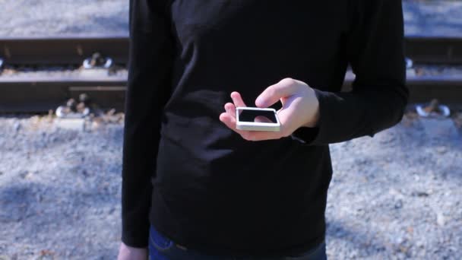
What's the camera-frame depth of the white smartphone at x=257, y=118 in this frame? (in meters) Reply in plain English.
The estimated depth of the white smartphone at x=257, y=118 from the camera is 1.109 meters.
